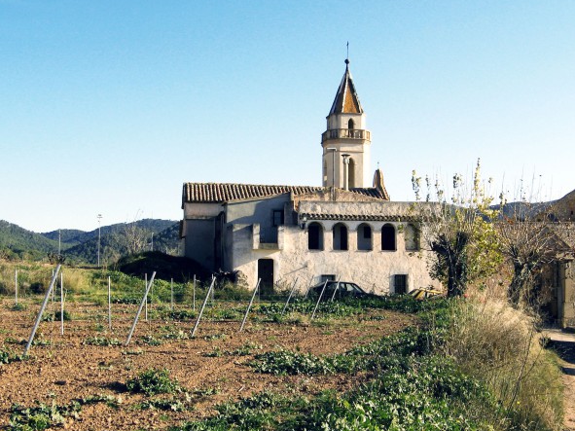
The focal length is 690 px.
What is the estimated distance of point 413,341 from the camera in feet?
45.4

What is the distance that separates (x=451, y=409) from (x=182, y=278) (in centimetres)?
2849

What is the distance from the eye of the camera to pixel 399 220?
3520 centimetres

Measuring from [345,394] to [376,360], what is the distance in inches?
115

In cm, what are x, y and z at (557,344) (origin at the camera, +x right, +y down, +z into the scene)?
(999, 479, 2492)

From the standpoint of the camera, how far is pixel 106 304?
24.1 meters

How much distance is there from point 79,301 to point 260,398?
17026 millimetres

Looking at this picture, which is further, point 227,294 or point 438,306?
point 227,294

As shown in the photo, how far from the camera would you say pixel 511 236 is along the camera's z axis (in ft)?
90.6

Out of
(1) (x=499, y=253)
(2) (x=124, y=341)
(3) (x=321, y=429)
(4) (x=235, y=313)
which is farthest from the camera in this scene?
(1) (x=499, y=253)

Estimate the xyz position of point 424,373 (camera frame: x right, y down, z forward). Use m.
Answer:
(2.10, 2.41, 10.43)

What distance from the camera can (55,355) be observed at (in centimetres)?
1250

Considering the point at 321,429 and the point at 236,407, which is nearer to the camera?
the point at 321,429

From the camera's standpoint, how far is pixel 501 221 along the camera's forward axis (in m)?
28.6

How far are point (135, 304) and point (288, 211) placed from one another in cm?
1294

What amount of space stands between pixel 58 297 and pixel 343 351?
15.1 metres

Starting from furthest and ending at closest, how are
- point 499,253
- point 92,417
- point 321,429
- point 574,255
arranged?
point 574,255, point 499,253, point 92,417, point 321,429

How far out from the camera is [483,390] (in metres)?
10.3

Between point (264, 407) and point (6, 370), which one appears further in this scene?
point (6, 370)

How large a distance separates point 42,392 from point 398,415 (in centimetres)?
502

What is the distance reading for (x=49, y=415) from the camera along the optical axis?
326 inches

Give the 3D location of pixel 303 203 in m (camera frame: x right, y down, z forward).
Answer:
(0.80, -0.59, 34.85)

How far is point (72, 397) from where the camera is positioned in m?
9.34
